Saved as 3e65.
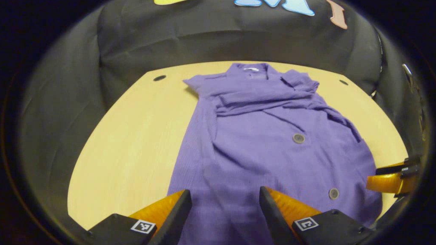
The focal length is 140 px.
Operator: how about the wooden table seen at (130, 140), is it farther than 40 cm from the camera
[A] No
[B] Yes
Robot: [A] No
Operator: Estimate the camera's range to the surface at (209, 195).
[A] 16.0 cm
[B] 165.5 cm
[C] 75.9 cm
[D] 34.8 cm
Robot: [A] 16.0 cm
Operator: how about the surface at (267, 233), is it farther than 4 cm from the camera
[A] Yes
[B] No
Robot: [A] Yes
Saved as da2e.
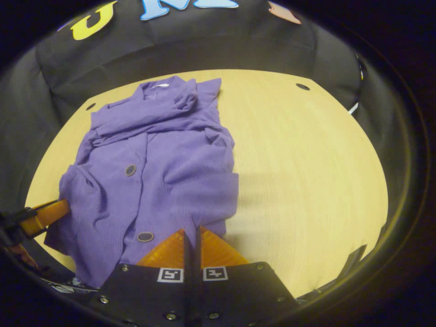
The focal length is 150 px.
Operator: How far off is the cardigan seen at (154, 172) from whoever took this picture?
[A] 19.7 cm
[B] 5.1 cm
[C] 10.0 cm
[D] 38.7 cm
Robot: [A] 19.7 cm
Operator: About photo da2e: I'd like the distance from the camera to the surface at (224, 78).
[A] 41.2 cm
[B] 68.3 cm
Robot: [A] 41.2 cm
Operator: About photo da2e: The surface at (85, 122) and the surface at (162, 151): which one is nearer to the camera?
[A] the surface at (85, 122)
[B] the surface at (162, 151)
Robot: [B] the surface at (162, 151)
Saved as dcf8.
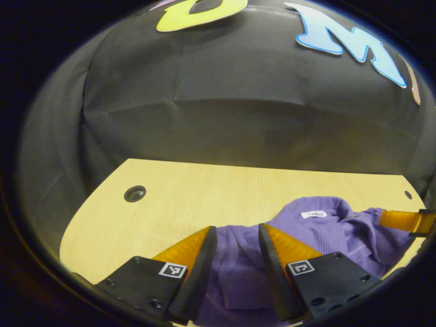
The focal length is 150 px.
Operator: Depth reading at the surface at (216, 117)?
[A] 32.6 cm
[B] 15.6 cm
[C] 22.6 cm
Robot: [A] 32.6 cm
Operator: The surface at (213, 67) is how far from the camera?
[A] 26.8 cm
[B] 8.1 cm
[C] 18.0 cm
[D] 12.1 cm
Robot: [A] 26.8 cm
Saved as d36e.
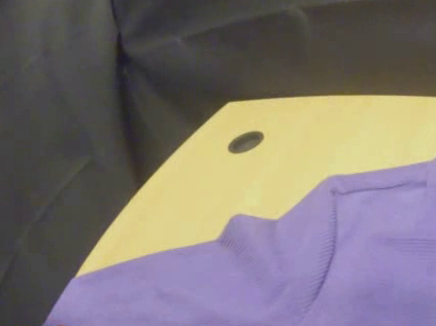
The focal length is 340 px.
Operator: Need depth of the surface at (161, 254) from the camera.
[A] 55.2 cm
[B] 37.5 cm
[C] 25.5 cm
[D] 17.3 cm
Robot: [B] 37.5 cm
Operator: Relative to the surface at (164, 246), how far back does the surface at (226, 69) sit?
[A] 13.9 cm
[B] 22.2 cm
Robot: [B] 22.2 cm
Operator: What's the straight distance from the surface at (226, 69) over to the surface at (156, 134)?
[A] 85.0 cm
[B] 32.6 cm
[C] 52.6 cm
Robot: [B] 32.6 cm
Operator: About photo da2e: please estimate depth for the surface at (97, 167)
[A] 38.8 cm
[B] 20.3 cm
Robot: [B] 20.3 cm
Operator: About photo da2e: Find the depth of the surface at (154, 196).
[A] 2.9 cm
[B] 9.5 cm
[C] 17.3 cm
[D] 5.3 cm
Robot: [C] 17.3 cm
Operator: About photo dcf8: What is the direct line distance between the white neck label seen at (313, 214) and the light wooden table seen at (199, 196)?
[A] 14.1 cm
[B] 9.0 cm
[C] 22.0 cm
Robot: [C] 22.0 cm
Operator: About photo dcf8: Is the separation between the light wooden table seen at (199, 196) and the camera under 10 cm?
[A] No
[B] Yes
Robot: [A] No
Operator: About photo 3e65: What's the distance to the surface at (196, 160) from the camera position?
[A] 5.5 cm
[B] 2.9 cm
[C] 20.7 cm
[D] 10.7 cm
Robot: [C] 20.7 cm
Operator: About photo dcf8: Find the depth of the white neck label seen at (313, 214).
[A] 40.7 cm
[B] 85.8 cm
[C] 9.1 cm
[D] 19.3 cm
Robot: [D] 19.3 cm
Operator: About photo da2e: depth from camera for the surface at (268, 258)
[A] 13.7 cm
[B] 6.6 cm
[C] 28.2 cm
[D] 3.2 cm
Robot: [A] 13.7 cm
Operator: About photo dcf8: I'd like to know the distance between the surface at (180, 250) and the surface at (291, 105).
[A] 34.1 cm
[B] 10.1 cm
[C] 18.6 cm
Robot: [A] 34.1 cm
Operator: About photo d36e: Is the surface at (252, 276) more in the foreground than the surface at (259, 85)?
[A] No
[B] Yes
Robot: [B] Yes
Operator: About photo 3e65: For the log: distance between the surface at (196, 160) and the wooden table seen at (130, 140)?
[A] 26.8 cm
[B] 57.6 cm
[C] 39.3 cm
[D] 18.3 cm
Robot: [D] 18.3 cm
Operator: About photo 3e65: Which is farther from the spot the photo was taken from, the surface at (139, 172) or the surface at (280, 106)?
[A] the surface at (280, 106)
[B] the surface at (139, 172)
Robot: [A] the surface at (280, 106)
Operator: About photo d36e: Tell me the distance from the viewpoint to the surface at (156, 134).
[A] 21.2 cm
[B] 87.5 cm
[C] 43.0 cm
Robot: [B] 87.5 cm
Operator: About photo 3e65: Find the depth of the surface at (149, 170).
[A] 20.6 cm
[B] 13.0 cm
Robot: [A] 20.6 cm
